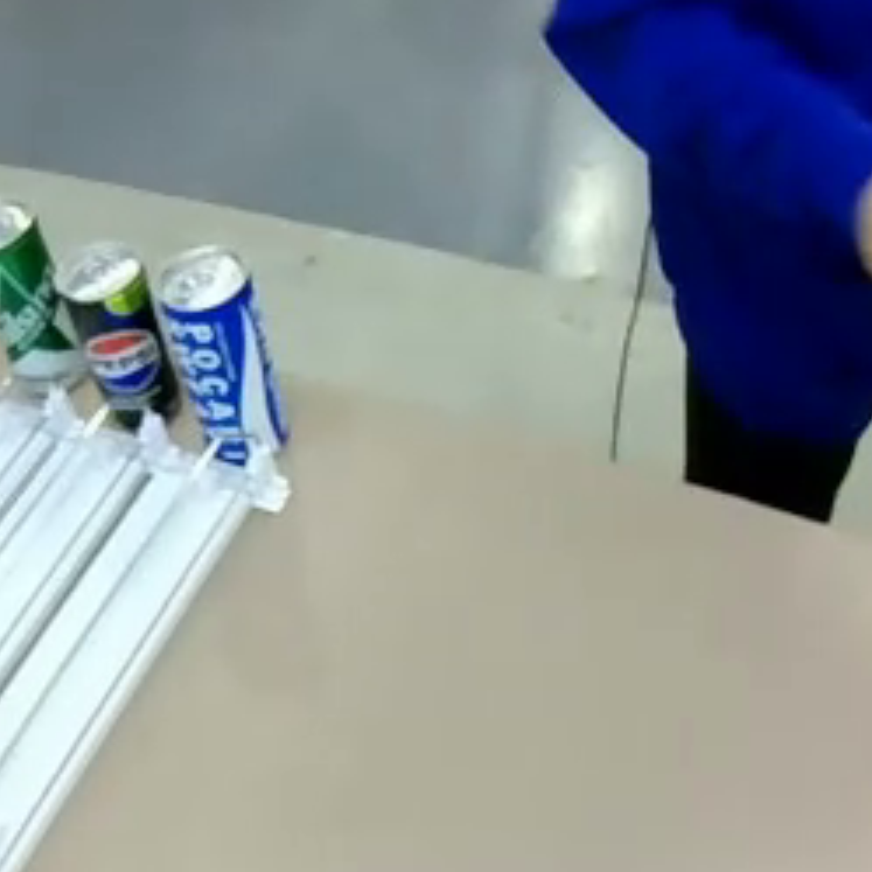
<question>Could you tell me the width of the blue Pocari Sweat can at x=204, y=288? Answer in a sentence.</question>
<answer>It's about 5.1 centimeters across.</answer>
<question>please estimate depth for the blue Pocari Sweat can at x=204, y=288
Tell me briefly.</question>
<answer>Estimated at 67.5 centimeters.</answer>
